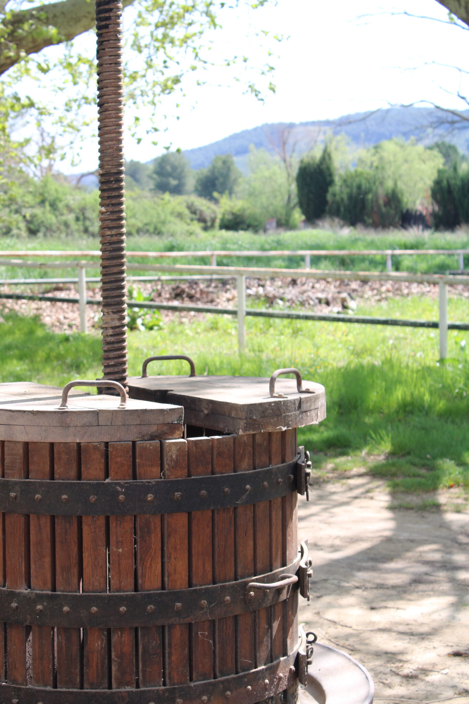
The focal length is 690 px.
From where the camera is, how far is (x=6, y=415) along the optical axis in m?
2.04

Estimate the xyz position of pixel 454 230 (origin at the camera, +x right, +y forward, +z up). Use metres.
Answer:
(12.93, 40.84, 7.16)

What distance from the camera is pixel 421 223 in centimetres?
4478

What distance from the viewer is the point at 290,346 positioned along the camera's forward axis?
9.16 m

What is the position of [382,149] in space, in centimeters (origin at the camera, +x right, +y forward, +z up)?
(1551, 7294, 2123)

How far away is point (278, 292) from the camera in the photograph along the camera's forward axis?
47.9ft

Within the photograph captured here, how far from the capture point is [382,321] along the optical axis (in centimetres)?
730

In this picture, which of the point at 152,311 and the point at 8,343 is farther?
the point at 152,311

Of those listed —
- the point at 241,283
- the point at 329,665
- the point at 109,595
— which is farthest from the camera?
the point at 241,283

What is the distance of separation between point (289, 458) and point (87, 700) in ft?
3.16

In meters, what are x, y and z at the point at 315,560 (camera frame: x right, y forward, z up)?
(0.48, 4.05, -1.22)

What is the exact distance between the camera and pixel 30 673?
2090 millimetres

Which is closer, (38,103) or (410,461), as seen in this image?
(410,461)

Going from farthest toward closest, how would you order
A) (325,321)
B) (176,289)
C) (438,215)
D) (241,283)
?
(438,215), (176,289), (325,321), (241,283)

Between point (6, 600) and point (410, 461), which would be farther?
point (410, 461)

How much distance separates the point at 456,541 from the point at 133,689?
9.03 feet

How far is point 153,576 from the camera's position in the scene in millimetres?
2051

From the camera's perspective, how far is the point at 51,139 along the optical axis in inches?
443

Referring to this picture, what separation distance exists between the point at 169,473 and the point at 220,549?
0.97 feet

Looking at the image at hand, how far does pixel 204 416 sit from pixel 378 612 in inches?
67.8

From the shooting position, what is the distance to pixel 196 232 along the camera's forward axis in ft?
161

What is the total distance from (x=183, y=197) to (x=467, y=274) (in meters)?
46.8

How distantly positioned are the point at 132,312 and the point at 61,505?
9397mm
